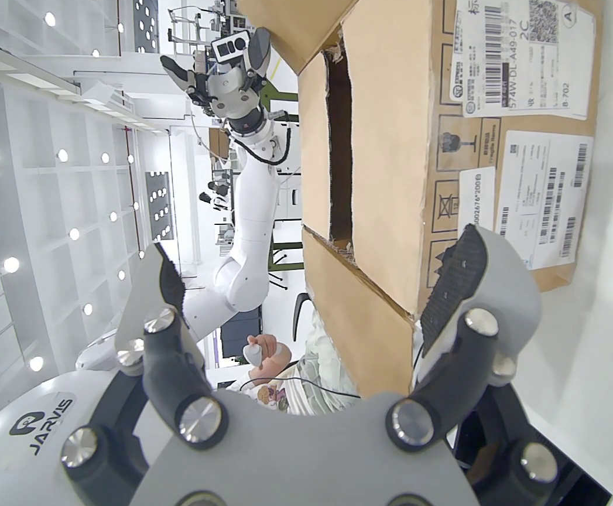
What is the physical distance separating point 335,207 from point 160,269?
26.7 cm

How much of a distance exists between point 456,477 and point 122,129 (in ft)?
27.597

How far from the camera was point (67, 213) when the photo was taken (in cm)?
497.1

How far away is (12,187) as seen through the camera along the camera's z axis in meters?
3.888

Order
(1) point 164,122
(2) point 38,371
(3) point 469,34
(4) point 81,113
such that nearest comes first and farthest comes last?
(3) point 469,34, (2) point 38,371, (4) point 81,113, (1) point 164,122

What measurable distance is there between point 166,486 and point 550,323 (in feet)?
1.042

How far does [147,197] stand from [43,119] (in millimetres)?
2551

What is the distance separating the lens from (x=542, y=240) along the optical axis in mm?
204

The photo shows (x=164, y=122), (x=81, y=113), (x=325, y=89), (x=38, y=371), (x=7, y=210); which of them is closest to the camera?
(x=325, y=89)

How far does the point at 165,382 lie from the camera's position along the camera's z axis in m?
0.068

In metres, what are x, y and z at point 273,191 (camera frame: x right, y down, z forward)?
(-0.066, -0.117, 0.525)

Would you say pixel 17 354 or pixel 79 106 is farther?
pixel 79 106

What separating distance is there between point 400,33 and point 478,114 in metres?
0.072

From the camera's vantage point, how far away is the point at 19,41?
3373 mm

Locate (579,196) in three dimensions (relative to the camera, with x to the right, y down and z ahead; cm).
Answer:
(21.9, -4.4, 20.0)

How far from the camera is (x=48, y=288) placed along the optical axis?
4.581 meters

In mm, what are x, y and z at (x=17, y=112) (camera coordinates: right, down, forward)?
(-4369, -2083, 3830)

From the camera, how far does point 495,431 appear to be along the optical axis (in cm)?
7.2

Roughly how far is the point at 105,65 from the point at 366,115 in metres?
6.468

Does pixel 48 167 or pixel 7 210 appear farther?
pixel 48 167

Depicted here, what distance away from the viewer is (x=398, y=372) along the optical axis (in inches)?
8.57

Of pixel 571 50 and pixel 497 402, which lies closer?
pixel 497 402

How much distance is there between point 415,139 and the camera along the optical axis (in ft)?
0.534
